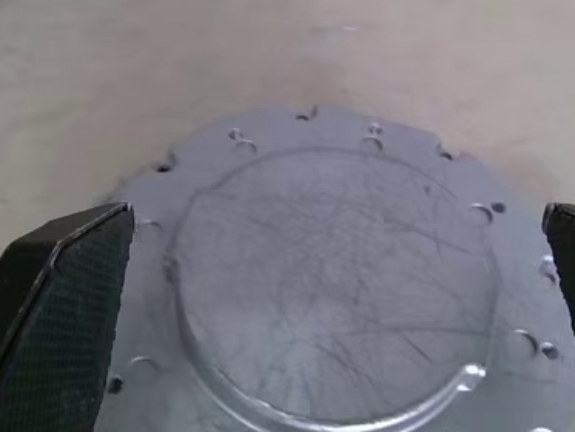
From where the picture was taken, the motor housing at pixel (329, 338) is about 9.9cm away.
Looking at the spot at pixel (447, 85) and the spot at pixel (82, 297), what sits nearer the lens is the spot at pixel (82, 297).
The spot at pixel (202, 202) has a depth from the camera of 11.2cm.
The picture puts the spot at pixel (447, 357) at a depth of 9.8cm.
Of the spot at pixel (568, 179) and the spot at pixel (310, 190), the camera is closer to the spot at pixel (310, 190).
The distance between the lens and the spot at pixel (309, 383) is 9.5cm.
